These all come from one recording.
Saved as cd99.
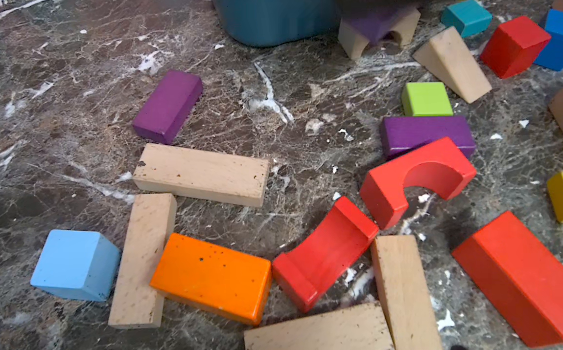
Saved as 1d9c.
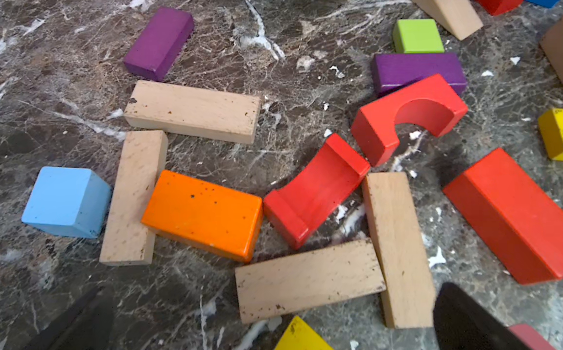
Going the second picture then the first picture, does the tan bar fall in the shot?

Yes.

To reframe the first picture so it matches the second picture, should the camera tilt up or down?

Down.

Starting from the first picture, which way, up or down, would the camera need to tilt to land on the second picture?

Down.

